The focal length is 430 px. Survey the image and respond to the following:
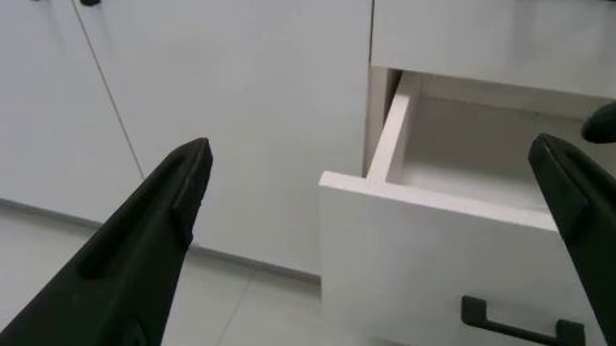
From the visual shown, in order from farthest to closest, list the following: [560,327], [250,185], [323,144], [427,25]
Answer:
[250,185], [323,144], [427,25], [560,327]

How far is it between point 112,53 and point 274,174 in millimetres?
273

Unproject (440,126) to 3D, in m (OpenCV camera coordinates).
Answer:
(0.214, -0.076, 0.670)

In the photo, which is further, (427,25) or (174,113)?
(174,113)

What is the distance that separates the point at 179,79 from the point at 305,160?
200 millimetres

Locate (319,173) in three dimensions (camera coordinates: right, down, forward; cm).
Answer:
(1.7, 0.0, 60.7)

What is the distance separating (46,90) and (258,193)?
1.188 feet

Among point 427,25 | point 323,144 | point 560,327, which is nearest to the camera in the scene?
point 560,327

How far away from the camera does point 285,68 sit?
0.52 metres

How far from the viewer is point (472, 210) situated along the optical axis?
0.32 m

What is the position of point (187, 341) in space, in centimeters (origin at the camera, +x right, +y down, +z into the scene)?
(-21.9, 30.9, 79.0)

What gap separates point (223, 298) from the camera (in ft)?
2.76

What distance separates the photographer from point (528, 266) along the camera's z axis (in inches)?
13.20

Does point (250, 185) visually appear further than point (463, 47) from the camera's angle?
Yes

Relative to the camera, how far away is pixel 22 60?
0.66m

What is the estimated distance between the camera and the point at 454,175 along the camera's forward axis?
1.952ft

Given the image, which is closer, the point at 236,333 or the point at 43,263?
the point at 236,333

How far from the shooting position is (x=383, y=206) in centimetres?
34.0

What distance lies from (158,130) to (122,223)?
595 millimetres

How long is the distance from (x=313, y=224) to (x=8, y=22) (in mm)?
518

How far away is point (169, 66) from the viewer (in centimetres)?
57.5

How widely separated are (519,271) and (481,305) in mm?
54

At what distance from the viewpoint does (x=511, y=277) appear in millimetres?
351
